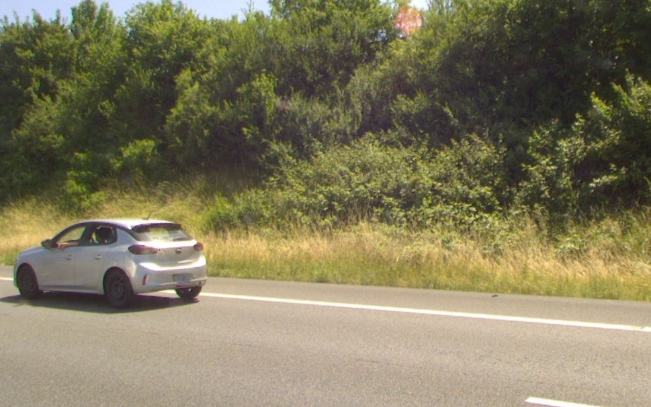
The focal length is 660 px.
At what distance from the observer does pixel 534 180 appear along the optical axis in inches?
699

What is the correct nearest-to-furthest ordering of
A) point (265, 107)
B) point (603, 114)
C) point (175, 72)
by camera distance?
1. point (603, 114)
2. point (265, 107)
3. point (175, 72)

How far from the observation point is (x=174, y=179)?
96.5ft

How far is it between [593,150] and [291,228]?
9.28m

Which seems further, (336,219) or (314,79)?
(314,79)

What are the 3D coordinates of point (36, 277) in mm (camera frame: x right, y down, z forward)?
(-5333, 1320, 12381)

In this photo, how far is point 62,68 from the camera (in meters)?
38.5

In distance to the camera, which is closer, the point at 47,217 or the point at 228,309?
the point at 228,309

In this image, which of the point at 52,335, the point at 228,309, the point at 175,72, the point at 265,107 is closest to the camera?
the point at 52,335

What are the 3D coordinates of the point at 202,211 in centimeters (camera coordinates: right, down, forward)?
(-466, 28, 2535)

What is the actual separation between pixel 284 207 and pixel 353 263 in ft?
23.4

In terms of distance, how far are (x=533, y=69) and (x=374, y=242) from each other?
10381mm

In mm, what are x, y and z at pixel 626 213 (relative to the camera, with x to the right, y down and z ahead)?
(7870, 244, 16970)

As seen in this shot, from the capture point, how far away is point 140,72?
115 feet

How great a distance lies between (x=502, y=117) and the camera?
22885mm

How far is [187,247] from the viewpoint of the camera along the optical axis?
1136 centimetres

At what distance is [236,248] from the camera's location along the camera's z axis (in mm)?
17634

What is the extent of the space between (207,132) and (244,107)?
2.13m

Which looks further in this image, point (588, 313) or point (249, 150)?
point (249, 150)

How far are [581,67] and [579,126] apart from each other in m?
4.25

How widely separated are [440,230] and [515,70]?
9.72 m

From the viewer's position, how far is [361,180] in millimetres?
21042

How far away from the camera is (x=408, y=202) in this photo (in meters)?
19.5
